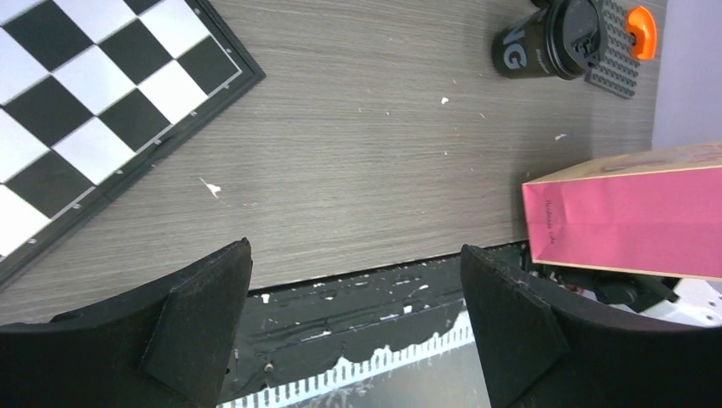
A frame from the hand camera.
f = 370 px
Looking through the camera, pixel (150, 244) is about 31.0 cm away.
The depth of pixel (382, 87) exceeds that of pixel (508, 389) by 29.5 cm.
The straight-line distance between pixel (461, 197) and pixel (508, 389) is 38.6 cm.
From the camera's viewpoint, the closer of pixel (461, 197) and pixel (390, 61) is pixel (390, 61).
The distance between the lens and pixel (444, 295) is 47.7 cm.
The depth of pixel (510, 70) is 45.0 cm.
